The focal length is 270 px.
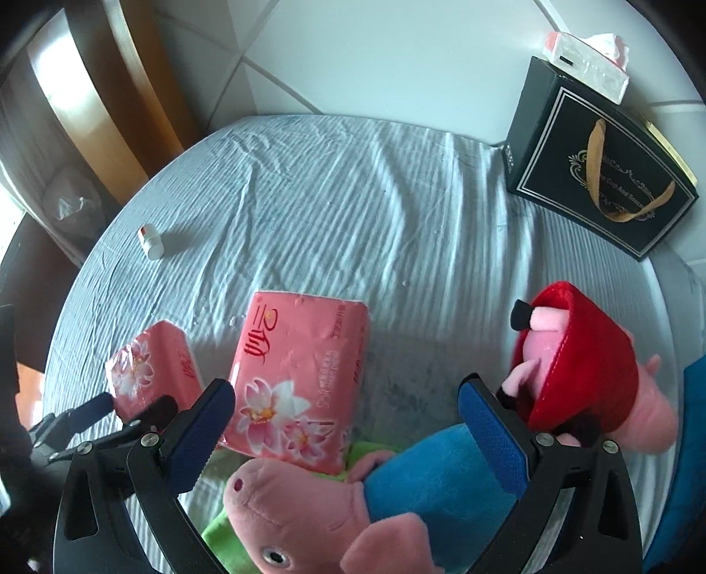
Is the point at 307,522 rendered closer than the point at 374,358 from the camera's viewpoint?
Yes

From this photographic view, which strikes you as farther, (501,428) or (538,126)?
(538,126)

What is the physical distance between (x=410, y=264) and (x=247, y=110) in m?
0.453

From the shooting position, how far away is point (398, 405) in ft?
0.639

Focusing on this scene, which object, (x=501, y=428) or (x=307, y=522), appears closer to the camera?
(x=501, y=428)

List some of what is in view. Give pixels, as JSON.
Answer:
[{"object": "black gift bag", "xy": [605, 177]}, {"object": "tissue box", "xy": [587, 66]}]

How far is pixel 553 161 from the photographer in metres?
0.212

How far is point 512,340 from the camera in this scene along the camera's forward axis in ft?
0.682

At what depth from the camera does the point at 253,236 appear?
0.272 m

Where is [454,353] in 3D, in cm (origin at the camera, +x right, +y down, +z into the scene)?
(8.8, 4.3, 20.8)

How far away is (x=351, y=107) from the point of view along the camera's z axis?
0.367 meters

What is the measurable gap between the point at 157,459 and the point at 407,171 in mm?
346

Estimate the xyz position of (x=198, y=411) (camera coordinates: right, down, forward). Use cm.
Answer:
(-5.3, 3.9, 8.0)

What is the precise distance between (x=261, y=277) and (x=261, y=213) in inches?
3.44

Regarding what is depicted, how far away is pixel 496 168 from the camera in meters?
0.300

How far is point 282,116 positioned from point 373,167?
0.756ft

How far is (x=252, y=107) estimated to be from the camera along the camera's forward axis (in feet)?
1.317

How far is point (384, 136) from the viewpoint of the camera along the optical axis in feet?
1.106
